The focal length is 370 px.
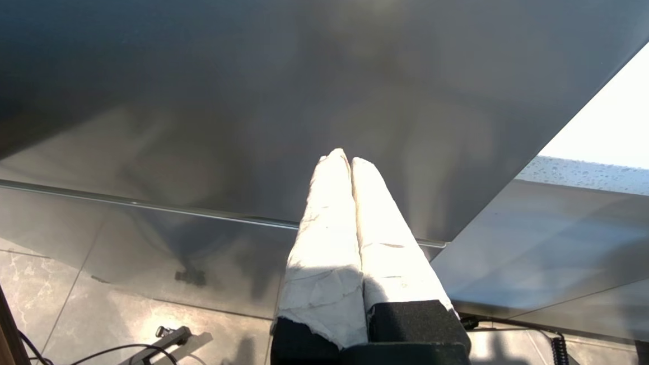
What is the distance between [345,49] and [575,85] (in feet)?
0.377

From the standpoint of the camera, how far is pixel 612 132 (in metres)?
0.285

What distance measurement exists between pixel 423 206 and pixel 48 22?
269 mm

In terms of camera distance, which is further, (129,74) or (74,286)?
(74,286)

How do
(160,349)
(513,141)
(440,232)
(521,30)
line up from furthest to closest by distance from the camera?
1. (160,349)
2. (440,232)
3. (513,141)
4. (521,30)

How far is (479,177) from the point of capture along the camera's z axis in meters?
0.254

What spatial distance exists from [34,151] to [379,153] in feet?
0.937

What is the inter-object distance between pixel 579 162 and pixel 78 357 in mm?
1115

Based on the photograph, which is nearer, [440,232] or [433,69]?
[433,69]

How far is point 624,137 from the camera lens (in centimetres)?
28.2

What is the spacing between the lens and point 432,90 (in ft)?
0.641

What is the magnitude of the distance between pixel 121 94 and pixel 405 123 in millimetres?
178

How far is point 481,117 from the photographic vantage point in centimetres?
20.7

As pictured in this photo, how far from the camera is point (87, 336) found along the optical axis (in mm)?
901

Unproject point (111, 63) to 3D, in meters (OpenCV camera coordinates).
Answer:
(-0.123, -0.069, 0.206)

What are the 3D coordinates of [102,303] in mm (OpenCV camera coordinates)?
(-586, 319, 932)

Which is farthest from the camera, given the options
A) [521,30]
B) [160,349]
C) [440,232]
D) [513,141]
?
[160,349]

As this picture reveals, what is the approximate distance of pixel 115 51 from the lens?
198mm

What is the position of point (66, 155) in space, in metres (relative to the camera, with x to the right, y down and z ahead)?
(-0.217, -0.023, 0.297)

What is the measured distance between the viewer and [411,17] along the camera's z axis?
0.532 feet

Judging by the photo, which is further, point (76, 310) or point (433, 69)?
point (76, 310)

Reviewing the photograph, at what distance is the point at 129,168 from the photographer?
30.3 centimetres

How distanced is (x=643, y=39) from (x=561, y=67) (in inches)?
1.19
